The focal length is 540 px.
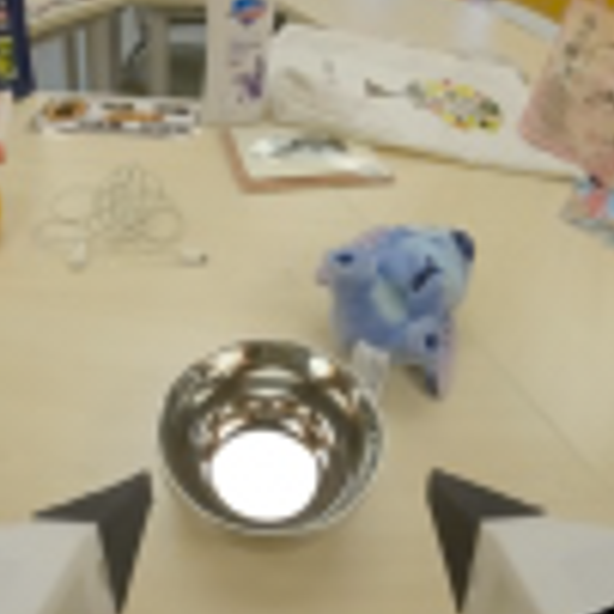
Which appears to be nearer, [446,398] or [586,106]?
[446,398]

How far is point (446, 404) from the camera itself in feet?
1.142

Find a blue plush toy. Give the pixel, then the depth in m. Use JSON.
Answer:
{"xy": [398, 294], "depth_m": 0.332}

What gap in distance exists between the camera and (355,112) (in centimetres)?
58.7

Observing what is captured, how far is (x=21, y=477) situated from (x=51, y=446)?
28 mm

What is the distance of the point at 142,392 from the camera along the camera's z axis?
1.063ft

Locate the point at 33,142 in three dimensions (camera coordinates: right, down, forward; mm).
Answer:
(-296, -169, 499)

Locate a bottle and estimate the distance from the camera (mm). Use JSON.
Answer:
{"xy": [240, 27], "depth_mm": 484}

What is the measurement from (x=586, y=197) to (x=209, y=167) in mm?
435

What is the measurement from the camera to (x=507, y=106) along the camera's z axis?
0.699 meters

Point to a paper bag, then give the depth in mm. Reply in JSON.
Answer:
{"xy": [592, 94], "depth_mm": 565}

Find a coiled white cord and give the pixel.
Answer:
(124,221)

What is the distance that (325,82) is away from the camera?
56.5cm

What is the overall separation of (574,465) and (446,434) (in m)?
0.096

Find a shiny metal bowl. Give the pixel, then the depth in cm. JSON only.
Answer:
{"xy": [270, 434], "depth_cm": 28.0}

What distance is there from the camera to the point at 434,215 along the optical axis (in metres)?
0.496

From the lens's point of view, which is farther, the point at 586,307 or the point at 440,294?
the point at 586,307

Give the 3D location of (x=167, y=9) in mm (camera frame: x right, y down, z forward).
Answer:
(-306, -646, 1005)

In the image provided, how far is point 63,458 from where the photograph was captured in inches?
11.08

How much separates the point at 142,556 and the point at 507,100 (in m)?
0.746

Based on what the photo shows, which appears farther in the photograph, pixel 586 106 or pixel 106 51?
pixel 106 51

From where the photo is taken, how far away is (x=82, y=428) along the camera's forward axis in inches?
11.72
